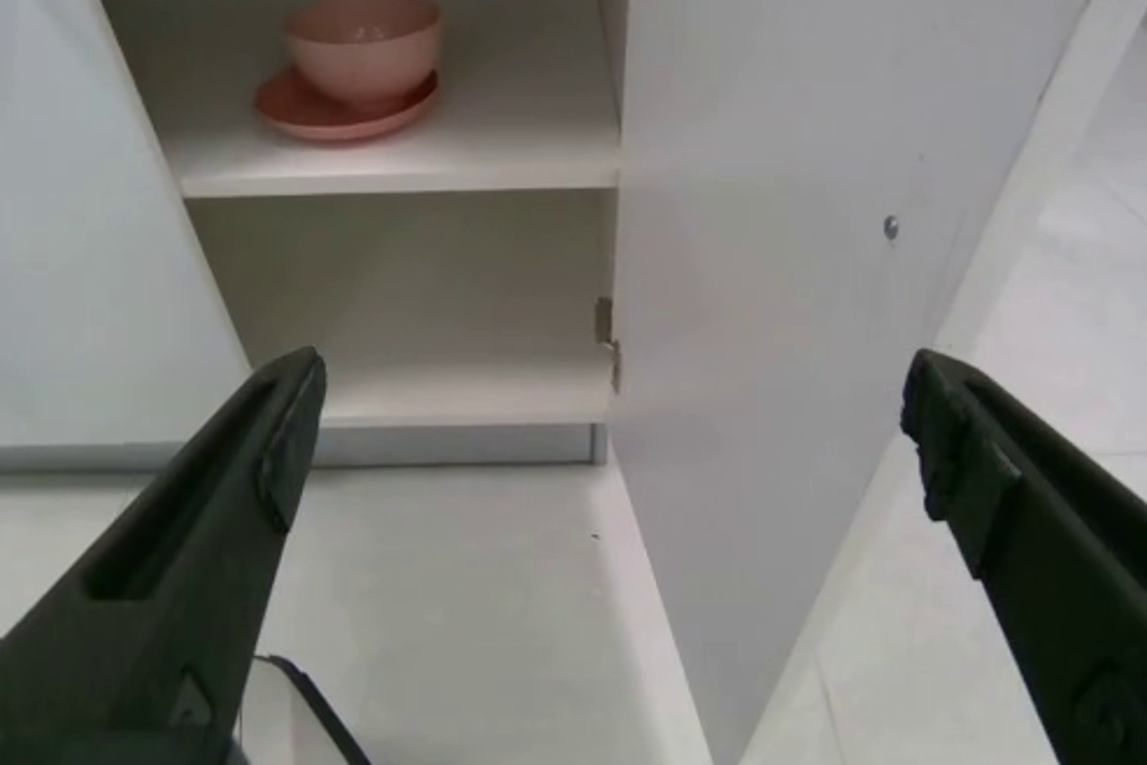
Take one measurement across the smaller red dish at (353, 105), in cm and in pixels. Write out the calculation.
Real size ~ 16.4 cm
Edges: (254, 103), (428, 108)
Size in the image = sqrt((428 - 254)**2 + (108 - 103)**2) = 174 px
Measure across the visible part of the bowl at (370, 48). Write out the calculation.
Real size ~ 12.8 cm
Edges: (289, 48), (438, 48)
Size in the image = 438 - 289 = 149 px
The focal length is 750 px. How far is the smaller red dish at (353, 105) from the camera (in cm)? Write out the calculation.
Distance from the camera = focal length * real size / size in the image = 750 * 16.4 / 174 = 70.7 cm
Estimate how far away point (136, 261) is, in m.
0.655
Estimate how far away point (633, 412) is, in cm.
71.1
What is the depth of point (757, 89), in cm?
35.7
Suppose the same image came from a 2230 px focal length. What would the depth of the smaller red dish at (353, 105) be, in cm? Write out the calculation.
Distance from the camera = focal length * real size / size in the image = 2230 * 16.4 / 174 = 210.2 cm
